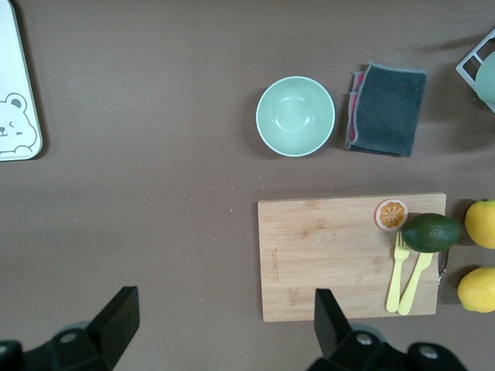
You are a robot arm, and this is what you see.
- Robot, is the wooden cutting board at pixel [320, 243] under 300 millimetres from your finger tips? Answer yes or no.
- No
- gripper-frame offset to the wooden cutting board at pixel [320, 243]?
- Right: 142 millimetres, down: 84 millimetres and forward: 364 millimetres
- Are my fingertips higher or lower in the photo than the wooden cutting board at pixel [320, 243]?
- Lower
